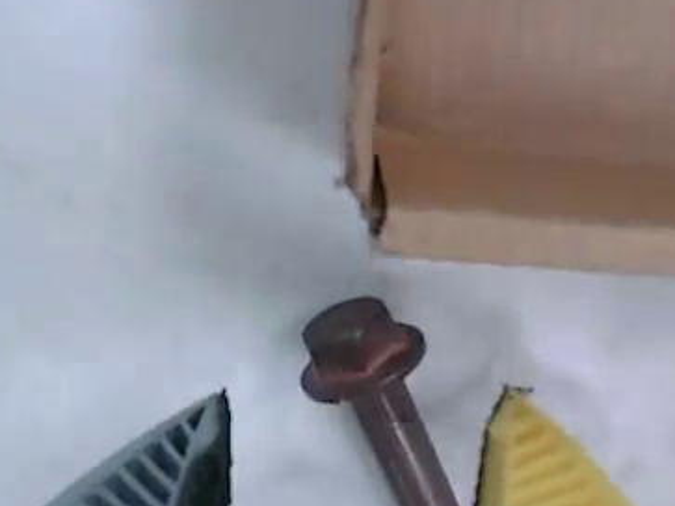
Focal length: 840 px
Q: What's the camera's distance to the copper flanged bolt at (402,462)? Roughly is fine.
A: Looks like 14cm.
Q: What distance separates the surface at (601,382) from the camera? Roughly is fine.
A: It's 14cm away.
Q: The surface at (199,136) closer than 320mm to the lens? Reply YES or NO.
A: YES
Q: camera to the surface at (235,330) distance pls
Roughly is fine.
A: About 14cm.
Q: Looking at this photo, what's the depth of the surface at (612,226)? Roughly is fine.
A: Depth: 10cm.
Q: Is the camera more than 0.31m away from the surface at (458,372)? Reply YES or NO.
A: NO
